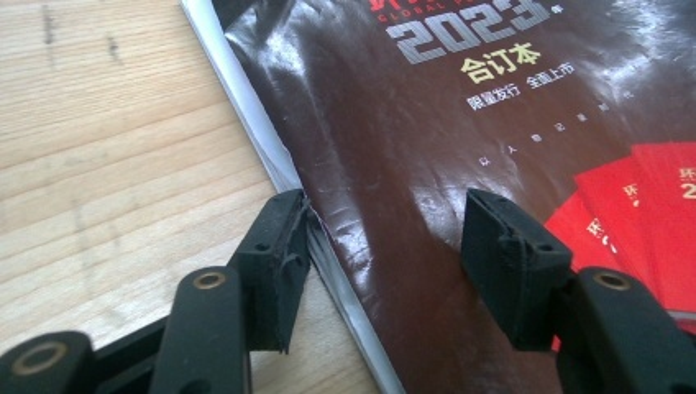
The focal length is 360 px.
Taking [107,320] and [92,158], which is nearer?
[107,320]

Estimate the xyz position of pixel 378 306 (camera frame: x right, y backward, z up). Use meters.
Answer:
(0.009, -0.104, -0.032)

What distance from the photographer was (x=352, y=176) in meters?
0.105

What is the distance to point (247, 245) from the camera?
0.234 ft

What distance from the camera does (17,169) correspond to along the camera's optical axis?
0.379 feet

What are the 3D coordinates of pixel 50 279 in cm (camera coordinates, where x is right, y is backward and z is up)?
(-8.7, -10.3, -2.4)

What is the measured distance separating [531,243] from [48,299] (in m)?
0.126

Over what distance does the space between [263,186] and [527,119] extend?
10.5 cm

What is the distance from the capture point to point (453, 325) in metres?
0.089

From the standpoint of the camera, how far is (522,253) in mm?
69

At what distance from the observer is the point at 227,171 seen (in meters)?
0.124

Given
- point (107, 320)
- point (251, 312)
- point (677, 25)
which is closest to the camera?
point (251, 312)

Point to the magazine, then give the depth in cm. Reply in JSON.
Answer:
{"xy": [493, 123], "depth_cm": 13.7}

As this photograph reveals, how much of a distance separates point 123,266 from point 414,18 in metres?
0.148

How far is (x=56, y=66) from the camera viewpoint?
13.4 centimetres

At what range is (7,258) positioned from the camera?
104mm

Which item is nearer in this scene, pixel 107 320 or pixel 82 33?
pixel 107 320

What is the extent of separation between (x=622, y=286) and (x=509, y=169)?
0.209 ft
